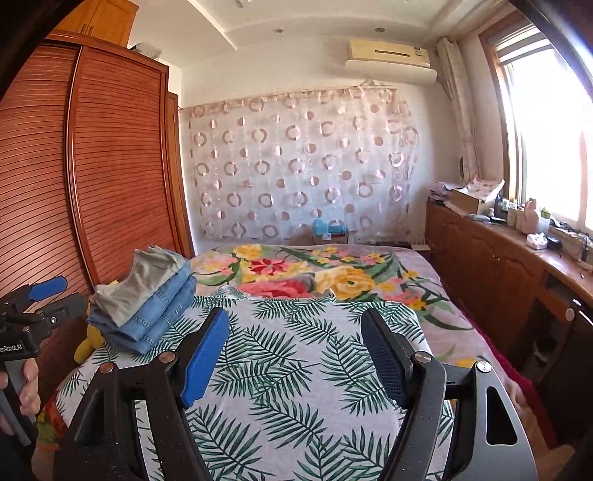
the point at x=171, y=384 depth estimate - 0.2 ft
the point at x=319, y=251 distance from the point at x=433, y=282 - 2.4 ft
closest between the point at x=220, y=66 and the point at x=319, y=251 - The point at x=319, y=251
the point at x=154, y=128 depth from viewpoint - 3.3 ft
